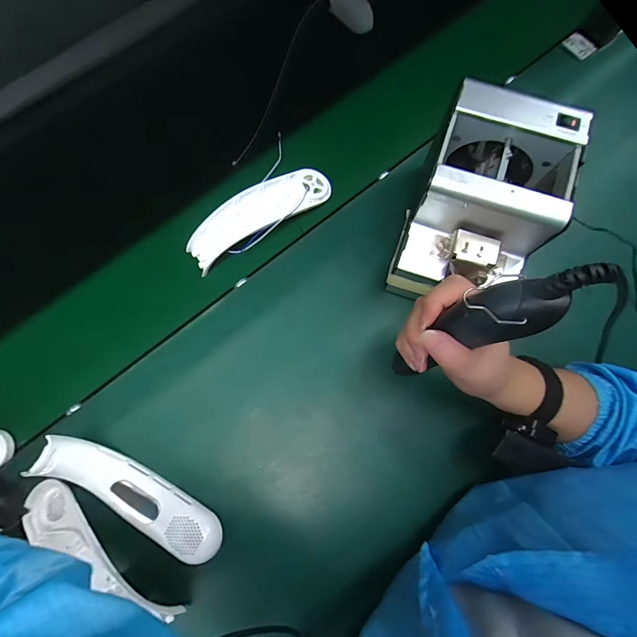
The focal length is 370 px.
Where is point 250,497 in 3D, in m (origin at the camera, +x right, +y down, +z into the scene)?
(-0.076, 0.202, 0.413)

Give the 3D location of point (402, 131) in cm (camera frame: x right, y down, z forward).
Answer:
(12.6, -28.0, 54.6)

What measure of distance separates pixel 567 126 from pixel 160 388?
50.6cm

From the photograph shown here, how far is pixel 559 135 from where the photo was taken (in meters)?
0.349

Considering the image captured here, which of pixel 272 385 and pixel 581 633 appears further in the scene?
pixel 272 385

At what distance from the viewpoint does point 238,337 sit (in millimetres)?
450

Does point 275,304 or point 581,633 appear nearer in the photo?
point 581,633

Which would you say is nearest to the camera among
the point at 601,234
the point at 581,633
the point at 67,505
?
the point at 581,633

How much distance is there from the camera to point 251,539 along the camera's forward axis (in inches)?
15.79

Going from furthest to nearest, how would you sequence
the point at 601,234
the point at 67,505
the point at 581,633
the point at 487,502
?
the point at 601,234, the point at 67,505, the point at 487,502, the point at 581,633

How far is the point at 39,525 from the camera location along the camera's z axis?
381 millimetres

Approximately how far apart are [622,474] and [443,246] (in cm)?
23.9

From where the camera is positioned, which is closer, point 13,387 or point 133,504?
point 133,504

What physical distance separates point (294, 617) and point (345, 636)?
5.3cm

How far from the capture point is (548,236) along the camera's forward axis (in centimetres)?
33.7

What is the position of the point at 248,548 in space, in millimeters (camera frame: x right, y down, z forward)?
(-76, 251, 398)

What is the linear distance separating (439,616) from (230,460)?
25.9cm

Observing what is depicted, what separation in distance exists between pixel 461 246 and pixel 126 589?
460 mm

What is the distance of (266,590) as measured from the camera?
0.383 metres

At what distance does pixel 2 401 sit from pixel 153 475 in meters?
0.233

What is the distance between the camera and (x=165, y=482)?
0.397 m

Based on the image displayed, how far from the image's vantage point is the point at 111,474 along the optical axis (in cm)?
39.2

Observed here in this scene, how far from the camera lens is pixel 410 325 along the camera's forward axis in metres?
0.305
